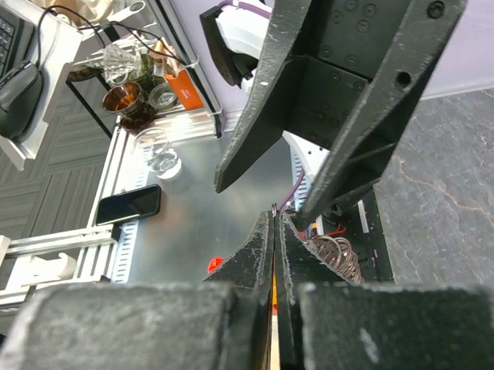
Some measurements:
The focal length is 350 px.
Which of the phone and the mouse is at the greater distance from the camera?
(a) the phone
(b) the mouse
a
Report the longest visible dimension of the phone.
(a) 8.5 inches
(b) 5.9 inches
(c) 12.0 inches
b
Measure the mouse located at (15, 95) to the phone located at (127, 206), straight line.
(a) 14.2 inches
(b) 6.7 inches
a
